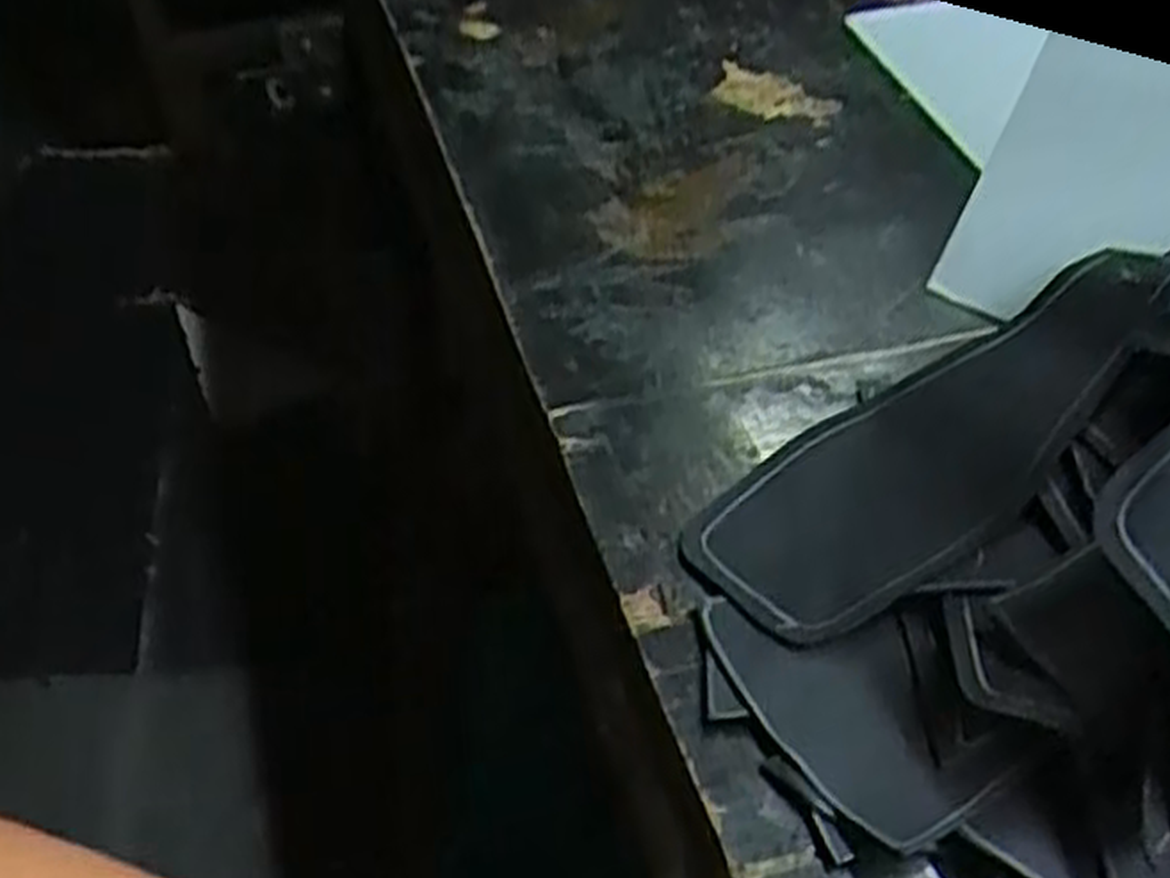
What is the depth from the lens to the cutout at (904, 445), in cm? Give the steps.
Edge pixels: (705, 577), (1162, 268)
True span across the view ≈ 17.4 cm
Span in the image = √((1162 − 705)² + (577 − 268)²) = 552 px
Focal length ≈ 1180 px
Depth = focal length × true span / span in the image = 1180 × 17.4 / 552 = 37.2 cm
